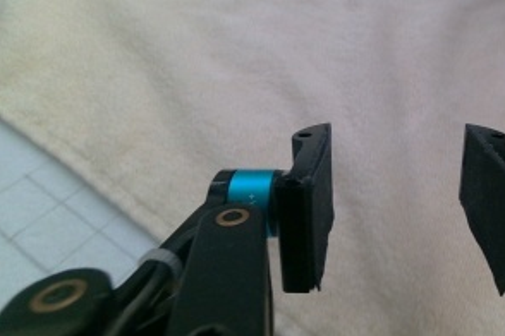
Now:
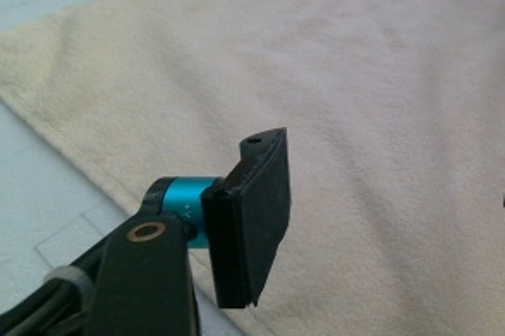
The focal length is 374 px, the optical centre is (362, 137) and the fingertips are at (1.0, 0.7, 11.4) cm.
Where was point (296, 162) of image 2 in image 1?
[250, 115]
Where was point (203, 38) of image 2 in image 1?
[151, 3]
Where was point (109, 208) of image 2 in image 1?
[55, 168]
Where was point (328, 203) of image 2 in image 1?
[282, 151]
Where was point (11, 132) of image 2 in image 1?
out of view
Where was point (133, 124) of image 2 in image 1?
[78, 86]
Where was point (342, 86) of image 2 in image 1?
[296, 43]
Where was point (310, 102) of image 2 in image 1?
[263, 59]
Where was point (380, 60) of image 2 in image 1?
[334, 19]
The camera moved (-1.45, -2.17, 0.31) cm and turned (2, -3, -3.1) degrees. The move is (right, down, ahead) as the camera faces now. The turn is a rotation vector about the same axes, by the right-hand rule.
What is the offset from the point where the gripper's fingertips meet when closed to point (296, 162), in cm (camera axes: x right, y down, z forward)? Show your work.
Match in image 1: (250, 115)
Lens distortion: small
Corrected for the turn = (250, 115) rotated by (-2, 3, 3.1) degrees = (272, 123)
Parallax in y = 123 - 162 = -39 px
Pixels from centre = 123 - 137 = -14 px
Depth = (focal length * move down - pixels from centre * move ahead) / parallax = (374 * (-2.17) - (-14) * 0.31) / (-39) = (-811.58 - (-4.34)) / (-39) = -807.24 / (-39) = 20.7 cm
Right of the camera = (x - centre x) * depth / focal length = (296 - 362) * 20.7 / 374 = -3.7 cm
Down from the camera = (y - centre y) * depth / focal length = (162 - 137) * 20.7 / 374 = 1.4 cm
Offset = (right, down, depth) - fingertips = (-3.7, 1.4, 20.7) - (1.0, 0.7, 11.4) = (-4.7, 0.7, 9.3) cm
Between the fingers? no
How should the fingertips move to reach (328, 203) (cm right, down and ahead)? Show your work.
Match in image 1: (282, 151)
Lens distortion: small
Corrected for the turn = (282, 151) rotated by (-2, 3, 3.1) degrees = (301, 160)
Parallax in y = 160 - 203 = -43 px
Pixels from centre = 160 - 137 = 23 px
Depth = (focal length * move down - pixels from centre * move ahead) / parallax = (374 * (-2.17) - 23 * 0.31) / (-43) = (-811.58 - 7.13) / (-43) = -818.71 / (-43) = 19.0 cm
Right of the camera = (x - centre x) * depth / focal length = (328 - 362) * 19.0 / 374 = -1.7 cm
Down from the camera = (y - centre y) * depth / focal length = (203 - 137) * 19.0 / 374 = 3.4 cm
Offset = (right, down, depth) - fingertips = (-1.7, 3.4, 19.0) - (1.0, 0.7, 11.4) = (-2.7, 2.7, 7.6) cm
Between the fingers? no
